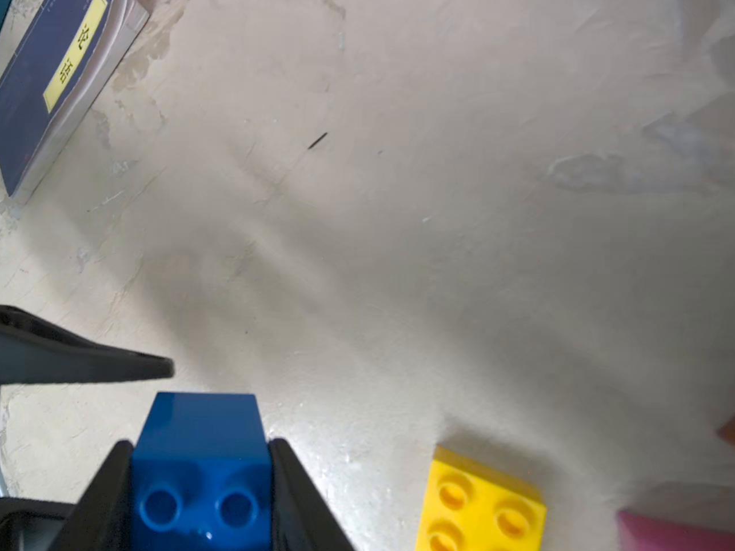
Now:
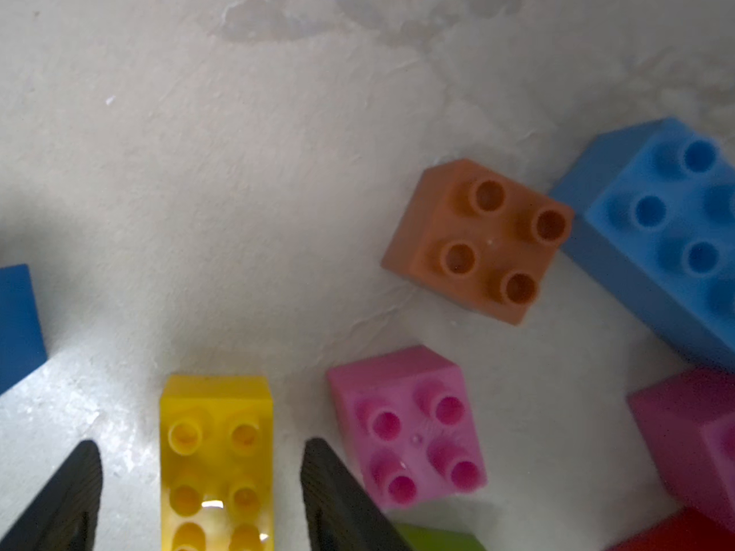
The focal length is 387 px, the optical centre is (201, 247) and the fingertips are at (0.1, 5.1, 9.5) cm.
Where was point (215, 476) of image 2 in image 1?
[477, 542]
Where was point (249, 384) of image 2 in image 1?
[520, 486]
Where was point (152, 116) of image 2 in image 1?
[462, 237]
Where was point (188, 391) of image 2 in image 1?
[457, 464]
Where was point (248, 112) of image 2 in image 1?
[564, 249]
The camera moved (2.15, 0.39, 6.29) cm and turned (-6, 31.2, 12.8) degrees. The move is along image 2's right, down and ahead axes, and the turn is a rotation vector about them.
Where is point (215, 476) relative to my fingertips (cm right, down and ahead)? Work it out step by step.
Same point in image 1: (477, 542)
Lens distortion: small, but non-square pixels can throw off triangulation
Depth ≈ 10.7 cm
Right of the camera ≈ 0.4 cm
Down from the camera ≈ 5.9 cm
From the fingertips = (right, down, depth) − fingertips = (0.4, 5.9, 10.7) − (0.1, 5.1, 9.5) = (0.3, 0.8, 1.2) cm
Would the fingertips close on that exact spot? maybe
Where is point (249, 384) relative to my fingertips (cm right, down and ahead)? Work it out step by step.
Same point in image 1: (520, 486)
Lens distortion: small, but non-square pixels can throw off triangulation
Depth ≈ 11.9 cm
Right of the camera ≈ 1.5 cm
Down from the camera ≈ 3.9 cm
From the fingertips = (right, down, depth) − fingertips = (1.5, 3.9, 11.9) − (0.1, 5.1, 9.5) = (1.4, -1.2, 2.4) cm
Would the fingertips close on that exact spot? no
